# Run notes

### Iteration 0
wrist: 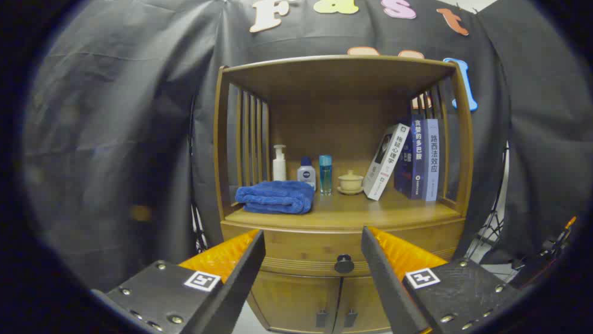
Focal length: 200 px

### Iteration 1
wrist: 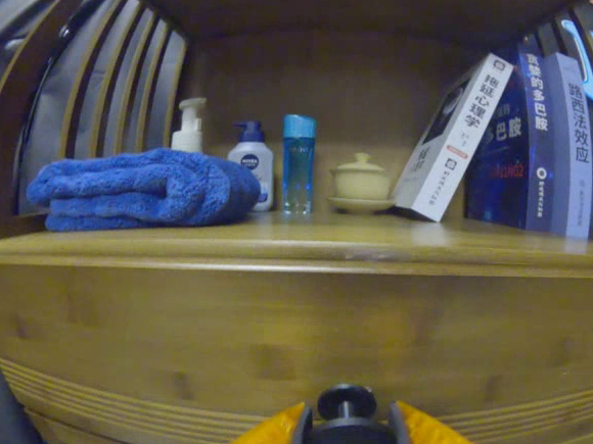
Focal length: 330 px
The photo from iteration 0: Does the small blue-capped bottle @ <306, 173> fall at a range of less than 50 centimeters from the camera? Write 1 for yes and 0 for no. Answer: 0
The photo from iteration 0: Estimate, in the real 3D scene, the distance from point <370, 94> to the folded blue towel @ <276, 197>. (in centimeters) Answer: They're about 47.3 centimeters apart.
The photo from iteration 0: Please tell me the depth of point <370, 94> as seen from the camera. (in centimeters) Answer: 57.2 centimeters.
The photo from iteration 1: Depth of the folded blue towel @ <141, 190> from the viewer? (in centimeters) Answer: I'd estimate 21.1 centimeters.
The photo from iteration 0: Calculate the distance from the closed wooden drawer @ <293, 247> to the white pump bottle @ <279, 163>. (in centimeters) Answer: It comes to 35.6 centimeters.
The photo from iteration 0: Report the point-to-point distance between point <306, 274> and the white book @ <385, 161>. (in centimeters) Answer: It comes to 38.4 centimeters.
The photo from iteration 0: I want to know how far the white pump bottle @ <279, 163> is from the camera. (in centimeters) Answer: Roughly 65.7 centimeters from the viewpoint.
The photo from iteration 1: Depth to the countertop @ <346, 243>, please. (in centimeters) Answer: Approximately 14.6 centimeters.
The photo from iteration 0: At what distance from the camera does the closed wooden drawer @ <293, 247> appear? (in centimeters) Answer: The closed wooden drawer @ <293, 247> sits about 36.5 centimeters away.
